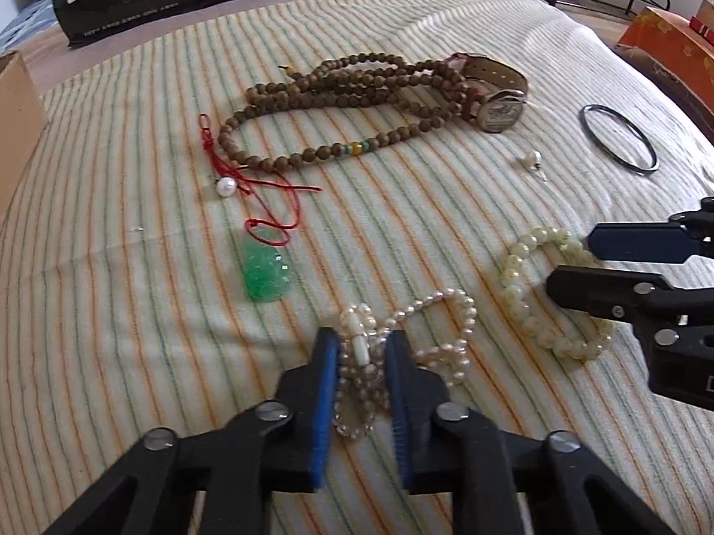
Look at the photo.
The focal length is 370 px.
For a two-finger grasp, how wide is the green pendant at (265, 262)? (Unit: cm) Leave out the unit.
1.8
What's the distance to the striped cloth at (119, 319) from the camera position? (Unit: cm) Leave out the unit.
11.9
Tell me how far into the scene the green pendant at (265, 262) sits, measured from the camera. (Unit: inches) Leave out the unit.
5.4
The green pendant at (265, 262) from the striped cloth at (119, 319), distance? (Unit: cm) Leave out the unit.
6.4
